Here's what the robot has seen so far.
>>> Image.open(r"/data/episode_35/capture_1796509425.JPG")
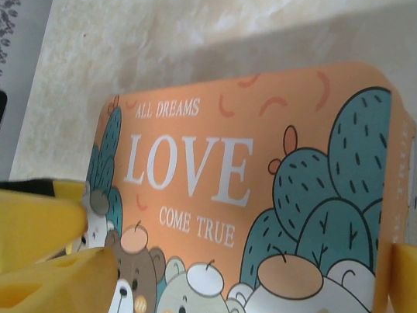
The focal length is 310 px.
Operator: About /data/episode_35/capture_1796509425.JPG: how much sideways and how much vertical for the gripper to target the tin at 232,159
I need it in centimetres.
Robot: left: 0.6, then up: 1.9
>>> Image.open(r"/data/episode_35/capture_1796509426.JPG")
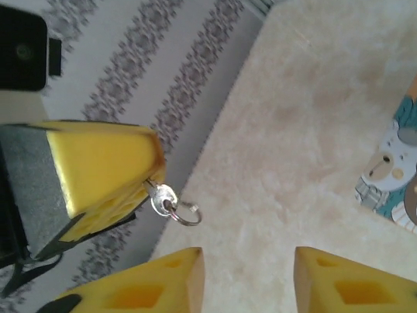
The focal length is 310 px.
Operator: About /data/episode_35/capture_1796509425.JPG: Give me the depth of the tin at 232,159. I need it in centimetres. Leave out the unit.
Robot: 11.4
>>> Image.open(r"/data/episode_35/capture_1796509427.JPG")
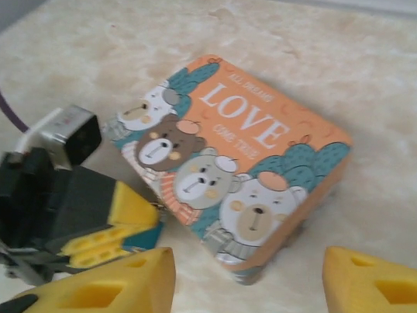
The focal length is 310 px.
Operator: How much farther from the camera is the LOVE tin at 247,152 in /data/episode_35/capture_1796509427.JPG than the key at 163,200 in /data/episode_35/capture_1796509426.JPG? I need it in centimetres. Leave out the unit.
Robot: 9.8
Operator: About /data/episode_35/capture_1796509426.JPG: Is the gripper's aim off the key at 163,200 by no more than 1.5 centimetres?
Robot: no
